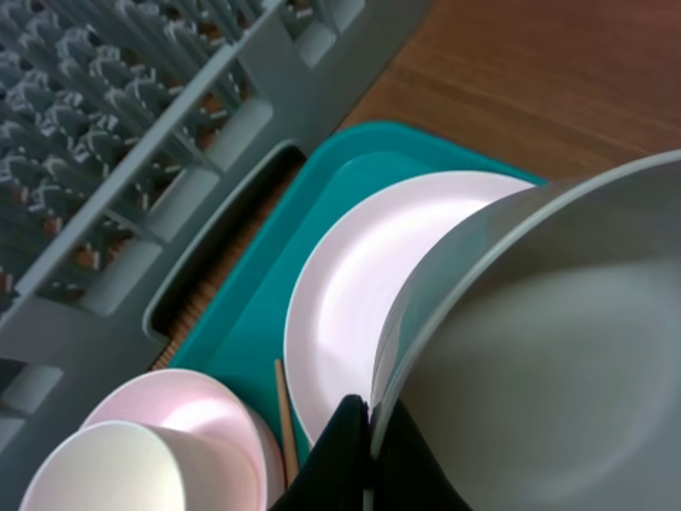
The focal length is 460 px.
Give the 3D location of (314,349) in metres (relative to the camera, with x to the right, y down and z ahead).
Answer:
(-0.014, 0.054, 0.266)

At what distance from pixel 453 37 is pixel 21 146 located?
1.172ft

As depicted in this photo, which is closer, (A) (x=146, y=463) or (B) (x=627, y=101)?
(A) (x=146, y=463)

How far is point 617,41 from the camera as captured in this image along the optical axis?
29.1cm

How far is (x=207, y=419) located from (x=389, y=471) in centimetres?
22.3

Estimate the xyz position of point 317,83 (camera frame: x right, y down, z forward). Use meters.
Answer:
(-0.015, -0.111, 0.297)

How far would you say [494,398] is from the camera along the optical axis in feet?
0.445

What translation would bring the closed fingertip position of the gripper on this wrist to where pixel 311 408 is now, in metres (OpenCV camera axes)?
(-0.021, 0.048, 0.155)

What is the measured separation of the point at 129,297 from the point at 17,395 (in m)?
0.073

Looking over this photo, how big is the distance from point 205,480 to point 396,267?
0.147 m

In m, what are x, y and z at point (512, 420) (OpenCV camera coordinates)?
(0.052, 0.050, 0.136)

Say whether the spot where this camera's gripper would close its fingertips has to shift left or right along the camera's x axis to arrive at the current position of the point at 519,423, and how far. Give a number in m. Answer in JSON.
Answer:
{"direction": "right", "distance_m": 0.048}

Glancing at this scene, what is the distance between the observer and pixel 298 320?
267mm

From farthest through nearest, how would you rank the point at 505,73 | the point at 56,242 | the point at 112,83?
the point at 112,83
the point at 505,73
the point at 56,242

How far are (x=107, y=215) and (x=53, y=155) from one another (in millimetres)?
187

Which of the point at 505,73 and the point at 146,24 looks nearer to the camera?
the point at 505,73

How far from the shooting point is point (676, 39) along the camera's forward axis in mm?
279

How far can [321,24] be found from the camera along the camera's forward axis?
0.932 ft

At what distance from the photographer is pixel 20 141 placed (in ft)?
1.294

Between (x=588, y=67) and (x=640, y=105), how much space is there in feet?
0.142

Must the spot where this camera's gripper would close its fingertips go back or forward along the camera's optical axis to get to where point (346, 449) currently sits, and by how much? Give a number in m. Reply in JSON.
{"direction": "back", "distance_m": 0.025}

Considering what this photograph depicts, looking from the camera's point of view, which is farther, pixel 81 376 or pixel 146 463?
pixel 81 376

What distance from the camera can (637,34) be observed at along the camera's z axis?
0.947 ft

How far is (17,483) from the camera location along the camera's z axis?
0.887 ft

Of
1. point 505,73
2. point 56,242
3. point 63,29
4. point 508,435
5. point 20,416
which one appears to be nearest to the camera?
point 508,435

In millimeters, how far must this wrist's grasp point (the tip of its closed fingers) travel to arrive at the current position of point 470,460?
57

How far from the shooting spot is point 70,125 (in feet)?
1.264
